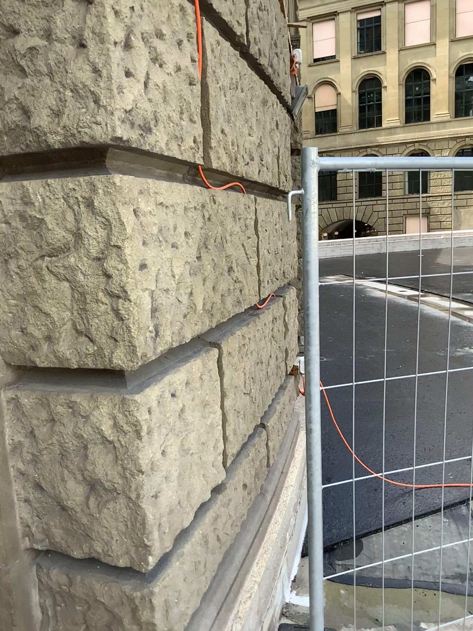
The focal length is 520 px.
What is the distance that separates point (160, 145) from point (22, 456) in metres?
0.88

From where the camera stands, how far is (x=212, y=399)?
67.1 inches

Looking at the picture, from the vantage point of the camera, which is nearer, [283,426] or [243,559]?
[243,559]

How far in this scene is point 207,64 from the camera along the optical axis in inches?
64.1

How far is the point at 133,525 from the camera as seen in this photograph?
1.29 meters

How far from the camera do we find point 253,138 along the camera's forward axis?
2.27 m

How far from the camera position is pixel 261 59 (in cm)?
239

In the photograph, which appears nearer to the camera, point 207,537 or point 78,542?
point 78,542

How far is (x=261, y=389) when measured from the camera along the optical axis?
2342 millimetres

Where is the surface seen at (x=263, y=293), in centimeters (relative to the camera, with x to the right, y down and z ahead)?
(12, -9, 241)

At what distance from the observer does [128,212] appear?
119cm

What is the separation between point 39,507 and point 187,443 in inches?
16.5

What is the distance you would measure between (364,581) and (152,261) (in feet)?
7.55

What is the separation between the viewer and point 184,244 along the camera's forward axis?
149 cm

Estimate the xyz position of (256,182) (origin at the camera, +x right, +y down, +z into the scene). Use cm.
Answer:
(8, -57, 228)

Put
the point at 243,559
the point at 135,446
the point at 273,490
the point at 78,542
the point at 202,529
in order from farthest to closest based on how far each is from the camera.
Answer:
the point at 273,490 → the point at 243,559 → the point at 202,529 → the point at 78,542 → the point at 135,446

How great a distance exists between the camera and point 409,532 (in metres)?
2.83

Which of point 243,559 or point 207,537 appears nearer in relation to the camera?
point 207,537

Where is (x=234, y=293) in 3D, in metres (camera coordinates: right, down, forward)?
(-0.01, -0.08, 1.95)

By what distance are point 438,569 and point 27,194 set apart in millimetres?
2511

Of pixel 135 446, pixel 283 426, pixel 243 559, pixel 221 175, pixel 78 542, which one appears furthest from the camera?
pixel 283 426

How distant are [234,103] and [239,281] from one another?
0.66 metres

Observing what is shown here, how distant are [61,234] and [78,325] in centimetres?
21
